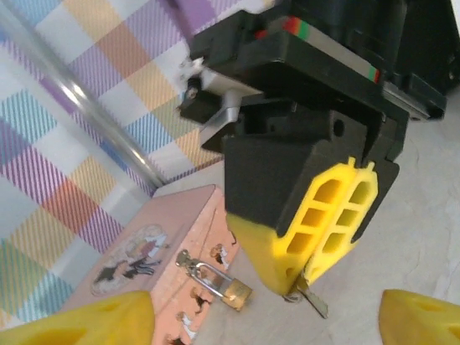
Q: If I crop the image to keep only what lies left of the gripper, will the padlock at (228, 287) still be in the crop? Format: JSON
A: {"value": "yes"}
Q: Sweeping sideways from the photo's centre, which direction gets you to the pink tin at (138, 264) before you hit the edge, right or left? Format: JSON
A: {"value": "left"}
